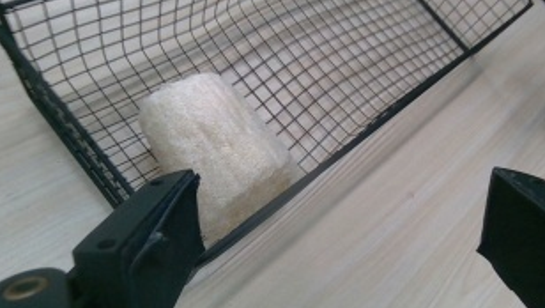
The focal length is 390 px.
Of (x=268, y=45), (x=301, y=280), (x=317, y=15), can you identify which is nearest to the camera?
(x=301, y=280)

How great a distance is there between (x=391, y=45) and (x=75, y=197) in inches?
11.53

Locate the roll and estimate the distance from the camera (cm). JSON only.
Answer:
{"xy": [216, 153], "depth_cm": 19.5}

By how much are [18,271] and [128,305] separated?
0.576 feet

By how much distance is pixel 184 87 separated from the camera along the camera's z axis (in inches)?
8.28

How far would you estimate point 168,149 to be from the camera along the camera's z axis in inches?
8.01

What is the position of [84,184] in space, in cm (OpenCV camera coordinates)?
(-10.8, 1.8, 23.0)

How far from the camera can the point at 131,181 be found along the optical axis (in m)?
0.237

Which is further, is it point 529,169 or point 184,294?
point 529,169

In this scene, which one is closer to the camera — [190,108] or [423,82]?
[190,108]

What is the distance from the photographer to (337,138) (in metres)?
0.296

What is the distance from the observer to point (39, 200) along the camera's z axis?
220 mm

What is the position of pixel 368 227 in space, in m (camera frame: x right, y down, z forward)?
(0.070, 0.053, 0.272)

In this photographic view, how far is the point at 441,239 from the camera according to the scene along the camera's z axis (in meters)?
0.286

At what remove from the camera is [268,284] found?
236 mm

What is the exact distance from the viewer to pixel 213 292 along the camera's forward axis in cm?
22.5

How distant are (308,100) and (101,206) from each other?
16.5 centimetres

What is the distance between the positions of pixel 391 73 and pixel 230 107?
0.639 feet

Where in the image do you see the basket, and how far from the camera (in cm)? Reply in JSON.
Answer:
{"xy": [425, 15], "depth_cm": 39.9}
